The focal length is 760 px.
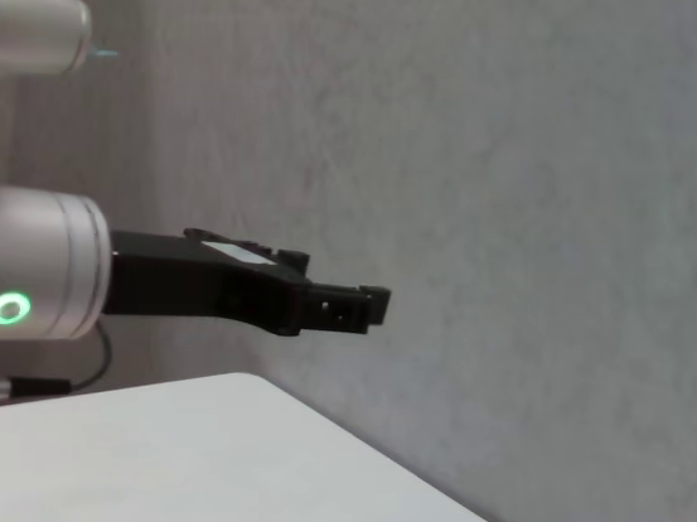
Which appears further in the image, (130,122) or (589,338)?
(130,122)

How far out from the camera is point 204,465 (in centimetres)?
67.5

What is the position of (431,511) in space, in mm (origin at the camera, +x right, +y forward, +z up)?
(73, 676, -220)

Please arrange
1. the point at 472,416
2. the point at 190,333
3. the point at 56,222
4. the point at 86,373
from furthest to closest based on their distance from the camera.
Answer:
the point at 86,373 > the point at 190,333 > the point at 472,416 > the point at 56,222

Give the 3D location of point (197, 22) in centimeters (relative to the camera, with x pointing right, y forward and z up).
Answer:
(-19.5, 98.5, 30.8)

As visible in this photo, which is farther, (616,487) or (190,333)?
(190,333)

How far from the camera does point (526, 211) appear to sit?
65.3 cm

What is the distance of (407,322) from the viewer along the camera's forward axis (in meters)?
0.746

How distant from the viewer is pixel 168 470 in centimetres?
65.6

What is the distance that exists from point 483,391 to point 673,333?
17.9 centimetres

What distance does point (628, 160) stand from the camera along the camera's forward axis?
594mm

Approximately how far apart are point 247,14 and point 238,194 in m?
0.214

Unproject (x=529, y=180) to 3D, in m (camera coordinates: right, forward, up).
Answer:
(0.154, 0.651, 0.068)

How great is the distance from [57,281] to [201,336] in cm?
71.7

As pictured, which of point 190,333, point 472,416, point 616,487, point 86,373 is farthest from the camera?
point 86,373

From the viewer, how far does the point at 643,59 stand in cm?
58.6

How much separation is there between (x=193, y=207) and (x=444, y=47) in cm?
42.8

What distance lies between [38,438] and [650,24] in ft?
1.985

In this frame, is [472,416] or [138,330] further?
[138,330]

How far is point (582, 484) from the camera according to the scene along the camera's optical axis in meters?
0.623

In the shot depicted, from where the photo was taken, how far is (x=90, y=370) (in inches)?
47.39

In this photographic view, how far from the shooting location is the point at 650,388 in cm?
58.4

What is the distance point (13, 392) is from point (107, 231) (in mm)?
72
